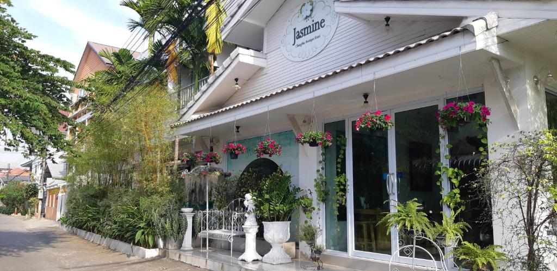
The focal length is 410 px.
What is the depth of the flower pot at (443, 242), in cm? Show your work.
Endpoints: (435, 241), (459, 241)
Physical size ≈ 32.0 cm
Size in pixels = 459 - 435 = 24 px
Distance = focal length × physical size / size in pixels = 410 × 32.0 / 24 = 546.7 cm
